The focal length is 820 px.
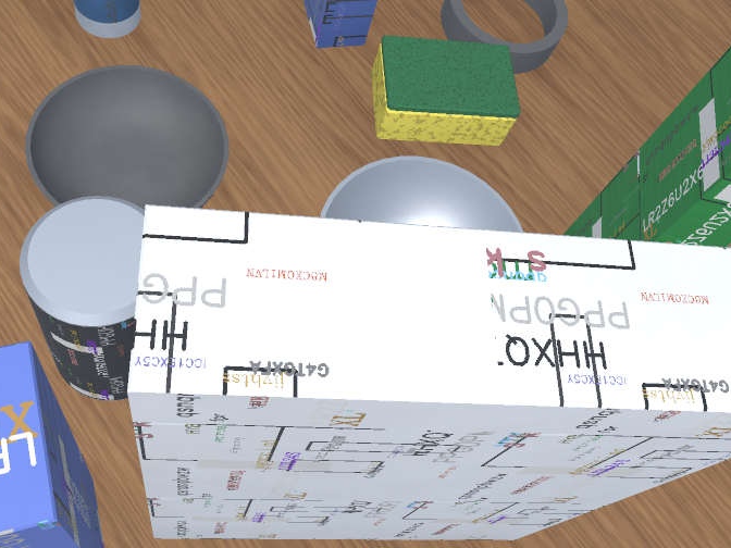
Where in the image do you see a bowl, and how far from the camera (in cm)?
(127, 139), 53.3 cm

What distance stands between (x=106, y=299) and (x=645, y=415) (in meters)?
0.232

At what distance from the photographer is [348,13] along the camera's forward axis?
575 mm

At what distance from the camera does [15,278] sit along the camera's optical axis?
482mm

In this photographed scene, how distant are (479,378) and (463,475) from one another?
9.5 cm

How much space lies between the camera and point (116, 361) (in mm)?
404

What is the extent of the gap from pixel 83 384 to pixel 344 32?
310 millimetres

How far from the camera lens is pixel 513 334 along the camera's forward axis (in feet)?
0.760

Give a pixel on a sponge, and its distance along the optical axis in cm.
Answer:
[443, 91], 55.6 cm

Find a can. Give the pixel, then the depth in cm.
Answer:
(86,289), 36.1 cm

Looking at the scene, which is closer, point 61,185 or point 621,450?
point 621,450

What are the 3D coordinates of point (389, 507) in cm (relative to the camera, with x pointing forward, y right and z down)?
(36.5, 1.1, 10.3)

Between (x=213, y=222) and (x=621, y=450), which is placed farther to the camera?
(x=621, y=450)

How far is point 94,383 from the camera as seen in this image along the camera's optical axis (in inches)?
16.99

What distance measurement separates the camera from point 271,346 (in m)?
0.216

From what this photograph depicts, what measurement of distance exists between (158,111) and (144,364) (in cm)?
36.5

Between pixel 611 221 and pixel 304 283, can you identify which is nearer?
pixel 304 283

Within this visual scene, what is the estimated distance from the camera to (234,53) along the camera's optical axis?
58.5cm

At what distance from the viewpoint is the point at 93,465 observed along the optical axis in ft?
1.466

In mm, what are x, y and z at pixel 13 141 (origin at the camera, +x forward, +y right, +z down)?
(520, -224, -84)

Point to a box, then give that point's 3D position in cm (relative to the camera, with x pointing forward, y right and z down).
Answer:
(447, 373), at (22.3, 2.2, 2.7)
